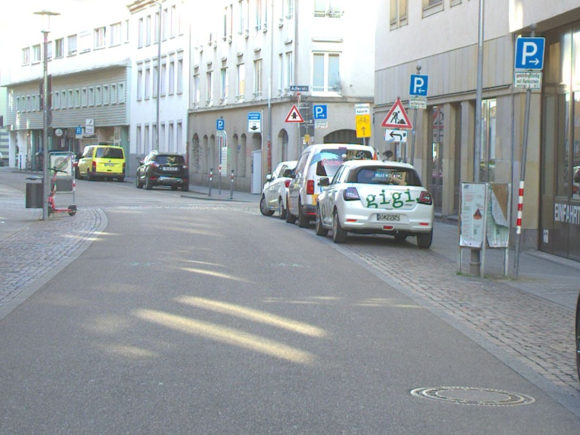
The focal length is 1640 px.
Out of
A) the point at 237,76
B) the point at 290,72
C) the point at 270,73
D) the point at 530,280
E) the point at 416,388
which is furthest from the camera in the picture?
the point at 237,76

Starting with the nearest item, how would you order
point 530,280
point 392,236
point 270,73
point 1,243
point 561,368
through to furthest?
point 561,368 < point 530,280 < point 1,243 < point 392,236 < point 270,73

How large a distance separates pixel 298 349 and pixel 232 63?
60785 millimetres

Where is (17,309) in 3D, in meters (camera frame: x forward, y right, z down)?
(15.24, -2.54, 0.85)

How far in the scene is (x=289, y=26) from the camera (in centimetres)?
6096

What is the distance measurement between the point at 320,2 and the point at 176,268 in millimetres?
38517

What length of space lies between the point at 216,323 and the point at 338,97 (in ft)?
109

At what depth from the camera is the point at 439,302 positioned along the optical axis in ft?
54.4

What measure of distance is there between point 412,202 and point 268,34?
37078mm

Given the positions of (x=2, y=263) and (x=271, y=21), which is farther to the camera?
(x=271, y=21)

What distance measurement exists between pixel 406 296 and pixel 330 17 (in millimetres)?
41764

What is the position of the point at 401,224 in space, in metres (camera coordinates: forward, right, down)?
(28.41, 1.94, 0.11)

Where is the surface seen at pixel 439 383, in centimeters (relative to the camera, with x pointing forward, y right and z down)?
(1067, 98, 107)

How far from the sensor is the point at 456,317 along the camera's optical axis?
14945mm

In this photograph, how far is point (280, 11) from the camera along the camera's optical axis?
63.0 m

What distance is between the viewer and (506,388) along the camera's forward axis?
10583mm

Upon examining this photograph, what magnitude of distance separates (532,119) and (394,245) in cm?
584

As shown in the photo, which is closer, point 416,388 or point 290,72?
point 416,388

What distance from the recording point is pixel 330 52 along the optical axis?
58208 millimetres

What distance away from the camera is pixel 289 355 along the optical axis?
11.6 m

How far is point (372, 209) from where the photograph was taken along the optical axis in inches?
1117

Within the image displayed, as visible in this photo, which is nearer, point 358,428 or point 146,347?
point 358,428

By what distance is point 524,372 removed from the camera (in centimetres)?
1140
